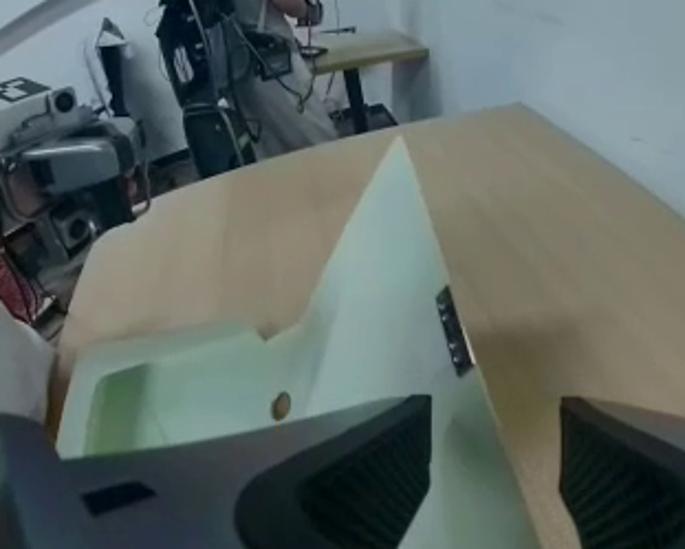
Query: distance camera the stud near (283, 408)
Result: 36.0 cm
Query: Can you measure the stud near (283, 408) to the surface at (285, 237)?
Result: 26.9 cm
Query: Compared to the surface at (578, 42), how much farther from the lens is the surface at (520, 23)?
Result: 14.8 cm
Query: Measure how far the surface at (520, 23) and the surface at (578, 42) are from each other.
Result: 21.8 cm
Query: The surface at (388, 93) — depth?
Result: 219.2 cm
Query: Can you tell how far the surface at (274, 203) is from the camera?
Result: 61.2 cm
